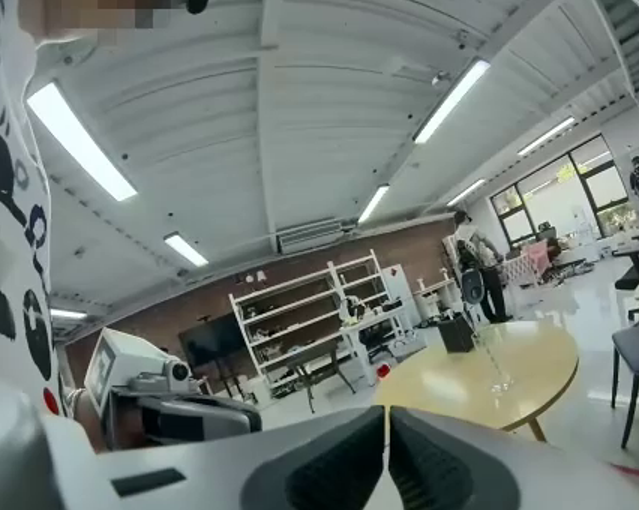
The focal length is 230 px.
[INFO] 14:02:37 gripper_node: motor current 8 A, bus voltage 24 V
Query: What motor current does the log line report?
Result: 8 A
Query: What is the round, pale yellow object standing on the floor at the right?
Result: It is a table with a round top.
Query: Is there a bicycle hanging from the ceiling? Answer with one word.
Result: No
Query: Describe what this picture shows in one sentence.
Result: A tilted wide-angle view from behind a black two-fingered gripper shows a bright indoor workspace with a round yellow table, white shelves, a dark screen, a person in the background and long ceiling lights.
Query: what is distance of the spot at pixel <537, 192> to the camera
Reply in plain English.
Result: I'd estimate 12.4 ft.
Query: From where this photo was taken, how far away is the spot at pixel <396, 125>? Reply in plain English.
Result: 9.0 ft.
Query: Pick the nearer of the spot at pixel <249, 114> and the spot at pixel <413, 189>. Reply in plain English.
Result: The spot at pixel <249, 114> is in front.
Query: Would you say the spot seen at <500, 378> sits under 3 ft away from the camera? (Y/N)
Result: Y
